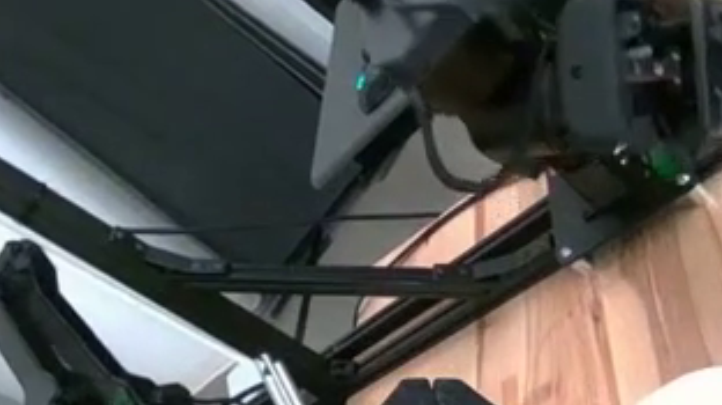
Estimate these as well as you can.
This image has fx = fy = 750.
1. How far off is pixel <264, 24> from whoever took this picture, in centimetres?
352.1
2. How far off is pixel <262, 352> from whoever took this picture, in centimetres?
74.5
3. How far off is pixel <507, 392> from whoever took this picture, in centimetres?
58.9
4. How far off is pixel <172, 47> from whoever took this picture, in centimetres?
330.4
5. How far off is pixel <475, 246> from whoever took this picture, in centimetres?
71.7
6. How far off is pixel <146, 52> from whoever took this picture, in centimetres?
326.0
